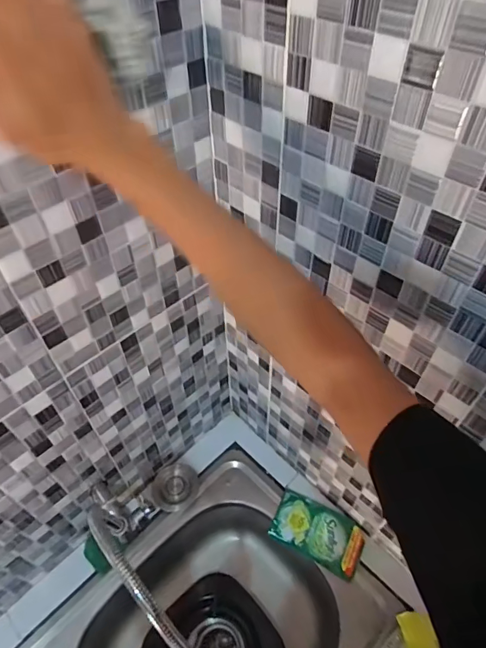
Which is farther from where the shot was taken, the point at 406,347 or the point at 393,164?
the point at 406,347

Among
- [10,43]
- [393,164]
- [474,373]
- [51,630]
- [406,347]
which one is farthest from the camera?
[51,630]

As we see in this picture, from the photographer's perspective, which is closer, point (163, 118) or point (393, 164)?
point (393, 164)

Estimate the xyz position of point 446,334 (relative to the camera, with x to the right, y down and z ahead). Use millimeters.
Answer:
(179, 9, 373)

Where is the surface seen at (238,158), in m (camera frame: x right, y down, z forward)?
(-0.004, -0.173, 0.443)

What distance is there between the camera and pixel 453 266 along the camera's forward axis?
0.331 metres

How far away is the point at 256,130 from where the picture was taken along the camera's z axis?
40.2 centimetres

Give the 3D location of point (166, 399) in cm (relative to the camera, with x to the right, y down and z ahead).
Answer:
(-12.2, 12.1, 67.9)

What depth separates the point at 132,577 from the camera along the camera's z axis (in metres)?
0.423

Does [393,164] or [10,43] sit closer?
[10,43]

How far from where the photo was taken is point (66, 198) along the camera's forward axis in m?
0.375

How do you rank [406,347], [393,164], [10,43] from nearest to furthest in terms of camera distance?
[10,43], [393,164], [406,347]

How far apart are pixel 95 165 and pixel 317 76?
18.3 centimetres

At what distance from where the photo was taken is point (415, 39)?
0.263m

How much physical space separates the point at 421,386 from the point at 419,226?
0.176m

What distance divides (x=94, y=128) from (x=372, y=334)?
1.038 feet

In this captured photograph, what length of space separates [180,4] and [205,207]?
0.177m

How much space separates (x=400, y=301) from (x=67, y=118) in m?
0.309

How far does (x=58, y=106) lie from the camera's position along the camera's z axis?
0.291m

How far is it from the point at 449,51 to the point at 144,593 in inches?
19.99

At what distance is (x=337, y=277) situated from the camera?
1.426 ft

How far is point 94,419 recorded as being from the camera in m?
0.574

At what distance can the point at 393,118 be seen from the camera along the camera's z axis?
11.86 inches
